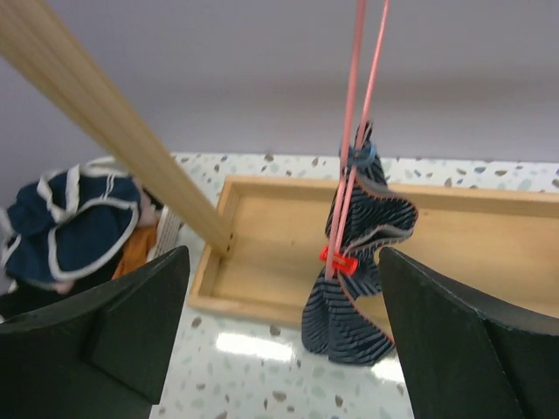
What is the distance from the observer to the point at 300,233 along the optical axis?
0.59 meters

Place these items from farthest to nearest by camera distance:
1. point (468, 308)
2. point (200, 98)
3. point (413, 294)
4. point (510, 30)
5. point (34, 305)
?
point (200, 98), point (34, 305), point (510, 30), point (413, 294), point (468, 308)

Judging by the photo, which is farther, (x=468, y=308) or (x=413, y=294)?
(x=413, y=294)

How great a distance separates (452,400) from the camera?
85mm

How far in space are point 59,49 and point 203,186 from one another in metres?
0.44

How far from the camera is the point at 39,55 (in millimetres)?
234

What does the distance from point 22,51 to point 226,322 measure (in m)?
0.43

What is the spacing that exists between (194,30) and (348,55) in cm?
21.1

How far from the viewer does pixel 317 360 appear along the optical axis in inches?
19.48

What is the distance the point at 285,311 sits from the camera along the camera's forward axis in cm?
48.4

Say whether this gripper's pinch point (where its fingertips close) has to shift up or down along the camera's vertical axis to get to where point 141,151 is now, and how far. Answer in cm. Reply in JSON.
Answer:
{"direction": "up", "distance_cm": 8.1}

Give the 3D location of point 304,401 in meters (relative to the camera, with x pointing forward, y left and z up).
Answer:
(0.473, -0.025, -0.258)

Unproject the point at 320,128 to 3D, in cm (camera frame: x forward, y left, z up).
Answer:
(59.7, -5.8, 15.0)

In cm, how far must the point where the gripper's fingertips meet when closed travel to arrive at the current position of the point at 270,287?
41.6

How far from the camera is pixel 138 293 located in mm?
98

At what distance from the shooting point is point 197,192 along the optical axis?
461 mm

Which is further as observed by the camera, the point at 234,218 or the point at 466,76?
the point at 234,218

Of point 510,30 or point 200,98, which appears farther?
point 200,98

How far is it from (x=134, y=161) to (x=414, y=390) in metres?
0.32

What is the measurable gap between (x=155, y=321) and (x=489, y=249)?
0.54 m

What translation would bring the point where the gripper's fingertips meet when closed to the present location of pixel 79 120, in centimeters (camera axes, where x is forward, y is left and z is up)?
(13.0, 16.8, 9.5)

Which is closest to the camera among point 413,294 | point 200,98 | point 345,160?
point 413,294

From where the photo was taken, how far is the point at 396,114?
1.757 feet

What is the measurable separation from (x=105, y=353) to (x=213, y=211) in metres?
0.44

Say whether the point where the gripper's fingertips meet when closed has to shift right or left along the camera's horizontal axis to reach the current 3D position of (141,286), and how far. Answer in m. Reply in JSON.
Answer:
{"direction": "left", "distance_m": 0.041}

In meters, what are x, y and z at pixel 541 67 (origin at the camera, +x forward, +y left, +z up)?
(0.422, -0.317, 0.183)

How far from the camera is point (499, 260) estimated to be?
0.51 meters
